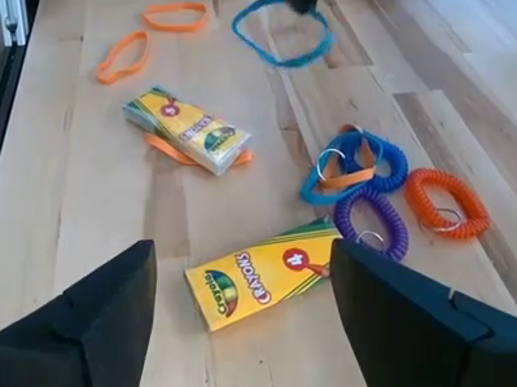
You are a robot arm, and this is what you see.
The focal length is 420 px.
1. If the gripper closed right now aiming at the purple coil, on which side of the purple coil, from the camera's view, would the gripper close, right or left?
left
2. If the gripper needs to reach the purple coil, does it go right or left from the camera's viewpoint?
right
